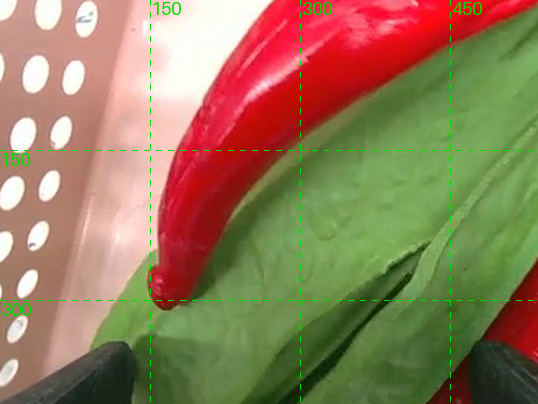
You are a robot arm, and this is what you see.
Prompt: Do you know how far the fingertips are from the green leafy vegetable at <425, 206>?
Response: 47mm

